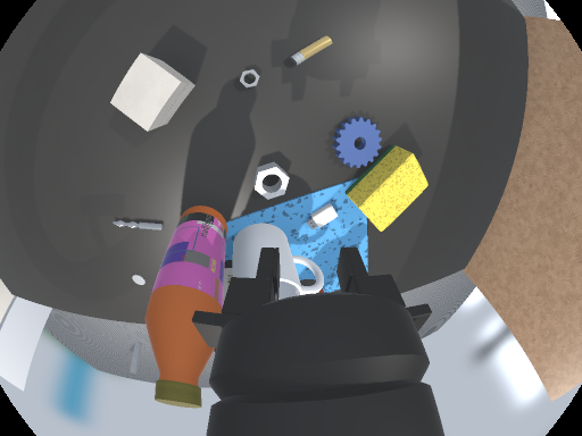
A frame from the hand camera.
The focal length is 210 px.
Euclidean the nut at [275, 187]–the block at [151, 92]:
154 mm
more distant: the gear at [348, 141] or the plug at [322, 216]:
the plug
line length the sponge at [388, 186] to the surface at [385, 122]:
79 mm
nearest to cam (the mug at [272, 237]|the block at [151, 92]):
the block
